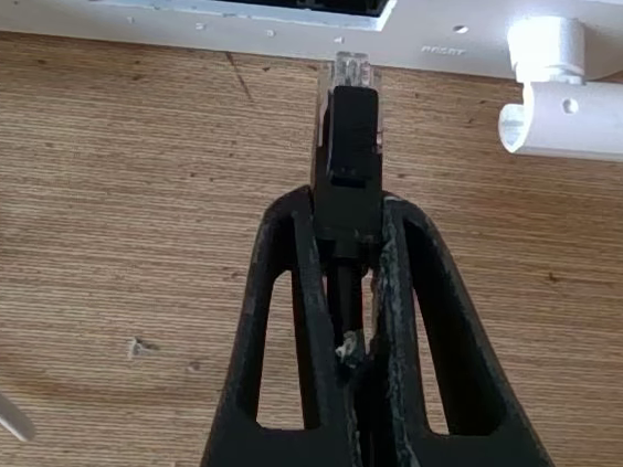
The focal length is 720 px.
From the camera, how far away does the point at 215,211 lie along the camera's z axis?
14.7 cm

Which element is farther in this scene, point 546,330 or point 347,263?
point 546,330

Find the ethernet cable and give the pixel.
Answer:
(349, 142)

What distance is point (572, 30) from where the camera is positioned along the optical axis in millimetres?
137

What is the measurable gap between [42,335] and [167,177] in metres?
0.04

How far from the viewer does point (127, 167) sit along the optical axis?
0.15 meters

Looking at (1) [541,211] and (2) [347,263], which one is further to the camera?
(1) [541,211]

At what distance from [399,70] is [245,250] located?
0.05m

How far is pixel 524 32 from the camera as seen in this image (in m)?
0.14

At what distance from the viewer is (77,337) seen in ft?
0.45

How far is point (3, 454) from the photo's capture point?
0.13m

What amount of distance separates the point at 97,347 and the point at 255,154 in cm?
5.1

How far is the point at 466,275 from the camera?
0.501 ft

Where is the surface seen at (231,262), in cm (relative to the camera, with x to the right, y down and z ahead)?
(-1.6, 0.6, 14.6)

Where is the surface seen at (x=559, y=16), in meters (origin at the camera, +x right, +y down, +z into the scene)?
(0.046, -0.041, 0.136)

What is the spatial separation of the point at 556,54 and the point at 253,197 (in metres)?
0.07

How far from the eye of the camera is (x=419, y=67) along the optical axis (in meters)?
0.16
